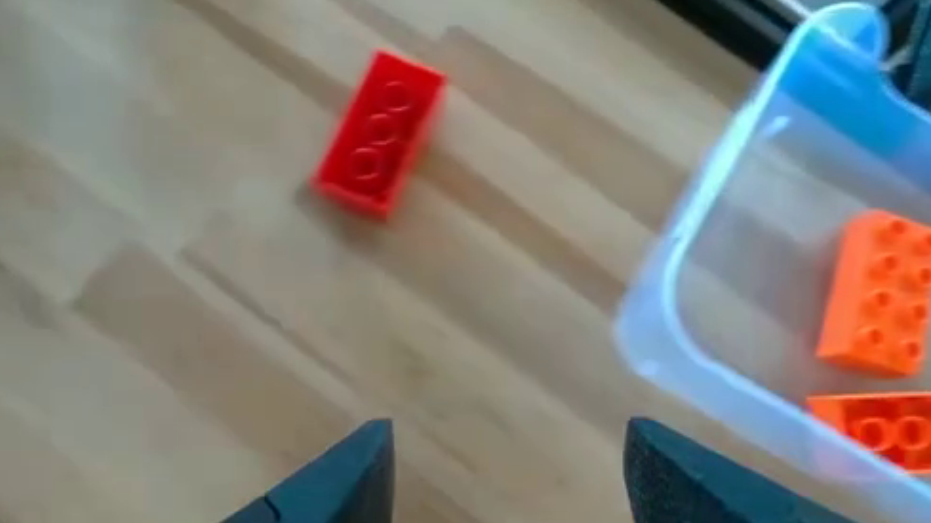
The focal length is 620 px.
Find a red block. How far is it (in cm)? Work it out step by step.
Pixel: (385, 124)
Edges: (345, 116), (417, 151)
Apparent size = sqrt((417 - 345)^2 + (151 - 116)^2) = 80 px
Real size: about 3.4 cm
Depth = focal length * real size / apparent size = 620 * 3.4 / 80 = 26.4 cm
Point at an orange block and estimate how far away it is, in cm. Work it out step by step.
Pixel: (880, 297)
Edges: (866, 370), (902, 218)
Apparent size = sqrt((902 - 866)^2 + (370 - 218)^2) = 156 px
Real size: about 6.6 cm
Depth = focal length * real size / apparent size = 620 * 6.6 / 156 = 26.2 cm
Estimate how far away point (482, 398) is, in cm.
26.3
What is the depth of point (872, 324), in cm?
25.1
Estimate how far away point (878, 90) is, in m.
0.23
